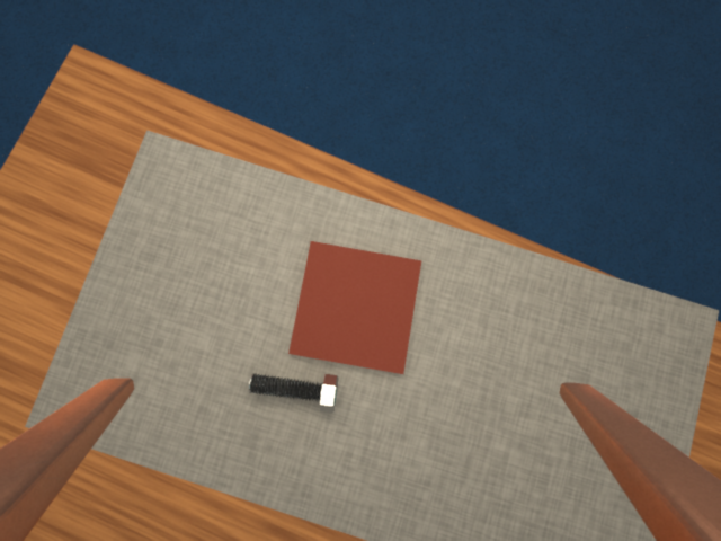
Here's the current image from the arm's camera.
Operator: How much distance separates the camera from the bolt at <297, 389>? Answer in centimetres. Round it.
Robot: Along the camera's viewing axis, the bolt at <297, 389> is 36 centimetres out.
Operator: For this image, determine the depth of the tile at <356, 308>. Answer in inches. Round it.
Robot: The tile at <356, 308> lies at roughly 15 inches from the camera.
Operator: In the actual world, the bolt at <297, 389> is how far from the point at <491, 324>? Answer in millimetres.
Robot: As the crow flies, the bolt at <297, 389> to the point at <491, 324> is 166 millimetres.
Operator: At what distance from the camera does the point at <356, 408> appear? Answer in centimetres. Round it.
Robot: Along the camera's viewing axis, the point at <356, 408> is 38 centimetres out.
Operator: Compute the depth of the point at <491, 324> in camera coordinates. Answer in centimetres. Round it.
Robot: The point at <491, 324> lies at roughly 39 centimetres from the camera.
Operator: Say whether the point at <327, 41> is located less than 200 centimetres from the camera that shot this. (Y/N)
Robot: Y
